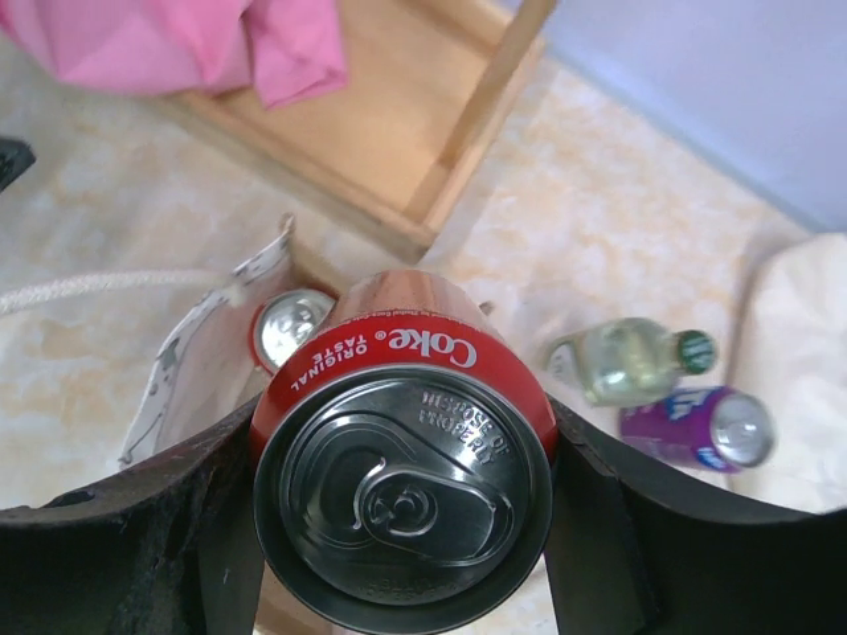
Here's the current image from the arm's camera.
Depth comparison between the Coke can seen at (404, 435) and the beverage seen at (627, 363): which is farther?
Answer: the beverage
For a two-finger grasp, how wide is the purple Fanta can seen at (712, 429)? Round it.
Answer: ~2 inches
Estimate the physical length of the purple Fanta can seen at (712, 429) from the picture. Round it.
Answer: ~5 inches
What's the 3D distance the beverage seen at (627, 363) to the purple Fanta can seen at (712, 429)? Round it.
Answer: ~4 inches
